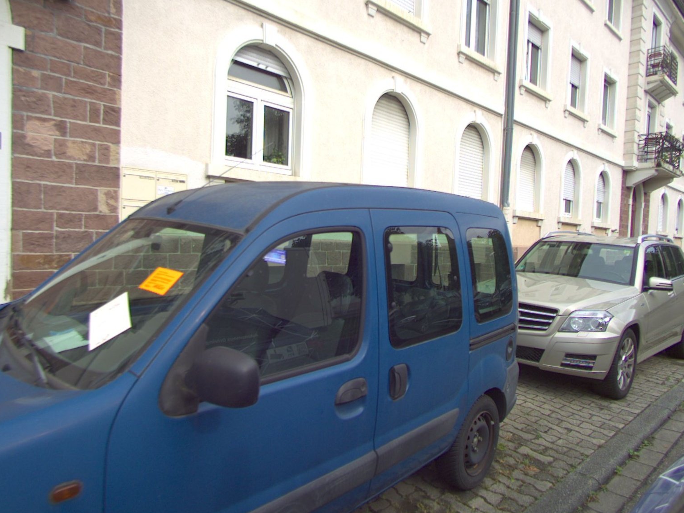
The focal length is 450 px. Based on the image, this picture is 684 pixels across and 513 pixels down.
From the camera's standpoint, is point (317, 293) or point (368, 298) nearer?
point (317, 293)

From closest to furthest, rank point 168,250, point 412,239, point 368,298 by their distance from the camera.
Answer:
point 168,250
point 412,239
point 368,298

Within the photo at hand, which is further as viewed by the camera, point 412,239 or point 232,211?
point 412,239

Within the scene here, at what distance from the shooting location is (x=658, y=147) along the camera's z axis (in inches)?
707

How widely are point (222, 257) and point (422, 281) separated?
5.06 feet

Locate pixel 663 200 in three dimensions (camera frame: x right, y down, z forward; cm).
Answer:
(1359, -231, 1984)

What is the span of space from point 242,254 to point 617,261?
7.34 metres

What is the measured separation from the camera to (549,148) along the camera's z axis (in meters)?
12.0

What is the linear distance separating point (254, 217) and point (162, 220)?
0.61m

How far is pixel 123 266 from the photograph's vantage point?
176cm

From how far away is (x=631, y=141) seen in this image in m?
16.1

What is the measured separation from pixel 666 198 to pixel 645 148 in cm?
581

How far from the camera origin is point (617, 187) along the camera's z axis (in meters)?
15.8

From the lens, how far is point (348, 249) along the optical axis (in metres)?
2.00

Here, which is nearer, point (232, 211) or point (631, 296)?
point (232, 211)

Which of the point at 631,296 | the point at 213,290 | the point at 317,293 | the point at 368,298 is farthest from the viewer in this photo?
the point at 631,296

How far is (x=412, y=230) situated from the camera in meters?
2.29

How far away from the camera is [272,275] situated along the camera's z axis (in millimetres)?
2530

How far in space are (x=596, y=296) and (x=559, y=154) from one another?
8.98 m

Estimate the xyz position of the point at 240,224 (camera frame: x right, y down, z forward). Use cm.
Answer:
(-38, -11, 165)

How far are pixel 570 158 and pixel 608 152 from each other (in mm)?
2972

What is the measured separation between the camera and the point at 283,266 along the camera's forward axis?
2614mm

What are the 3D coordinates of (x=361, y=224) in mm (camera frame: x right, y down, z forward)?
(82, -136, 2013)
